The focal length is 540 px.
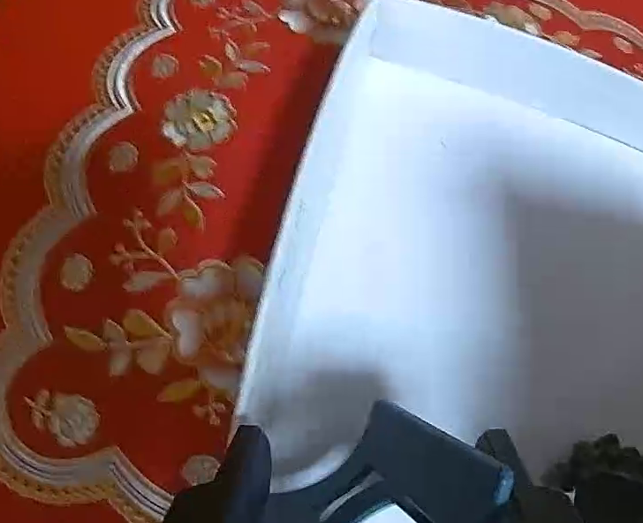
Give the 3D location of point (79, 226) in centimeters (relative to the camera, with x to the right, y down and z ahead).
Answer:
(-8.3, -1.3, 17.4)

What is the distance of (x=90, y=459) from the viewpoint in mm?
146

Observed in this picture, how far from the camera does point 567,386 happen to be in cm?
16.5

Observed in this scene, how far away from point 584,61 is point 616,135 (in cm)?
4.2

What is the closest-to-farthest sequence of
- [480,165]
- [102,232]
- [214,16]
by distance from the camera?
1. [102,232]
2. [480,165]
3. [214,16]

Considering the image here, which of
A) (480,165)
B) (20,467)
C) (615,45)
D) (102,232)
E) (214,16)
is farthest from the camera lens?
(615,45)

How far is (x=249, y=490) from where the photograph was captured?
89 millimetres

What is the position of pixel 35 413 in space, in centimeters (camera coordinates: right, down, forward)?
(-9.0, 4.5, 14.9)

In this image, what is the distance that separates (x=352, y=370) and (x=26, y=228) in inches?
4.86

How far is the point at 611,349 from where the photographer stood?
0.562ft

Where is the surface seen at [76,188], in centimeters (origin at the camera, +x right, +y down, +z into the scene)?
(-8.7, -2.7, 17.9)

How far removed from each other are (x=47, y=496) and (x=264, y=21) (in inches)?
7.79

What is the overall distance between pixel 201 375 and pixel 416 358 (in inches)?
2.60

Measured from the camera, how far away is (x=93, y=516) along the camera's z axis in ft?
0.456

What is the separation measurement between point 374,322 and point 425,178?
0.058m

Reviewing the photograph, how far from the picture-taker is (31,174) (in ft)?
0.591

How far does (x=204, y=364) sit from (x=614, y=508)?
12.4 centimetres

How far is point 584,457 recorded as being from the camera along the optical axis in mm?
147

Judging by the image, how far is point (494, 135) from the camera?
7.96 inches

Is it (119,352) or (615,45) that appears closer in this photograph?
(119,352)

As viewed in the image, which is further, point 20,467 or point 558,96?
point 558,96

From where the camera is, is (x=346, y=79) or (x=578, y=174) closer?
(x=346, y=79)

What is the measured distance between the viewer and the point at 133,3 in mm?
217
